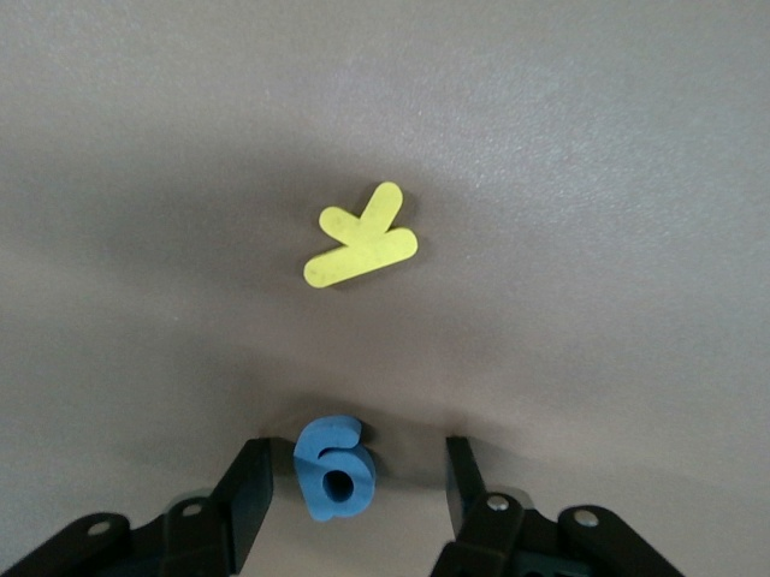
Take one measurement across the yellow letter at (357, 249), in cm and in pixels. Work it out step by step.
True span ≈ 1.9 cm
Edge pixels: (344, 210), (366, 273)
Span in pixels = √((366 - 344)² + (273 - 210)²) = 67 px
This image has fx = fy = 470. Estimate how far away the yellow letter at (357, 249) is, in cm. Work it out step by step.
Depth = focal length × true span / span in pixels = 470 × 1.9 / 67 = 13.3 cm
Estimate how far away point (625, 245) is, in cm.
13.8
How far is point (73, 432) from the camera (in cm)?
15.5
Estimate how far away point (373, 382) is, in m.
0.149
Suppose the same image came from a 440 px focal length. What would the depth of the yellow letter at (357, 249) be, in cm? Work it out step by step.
Depth = focal length × true span / span in pixels = 440 × 1.9 / 67 = 12.5 cm
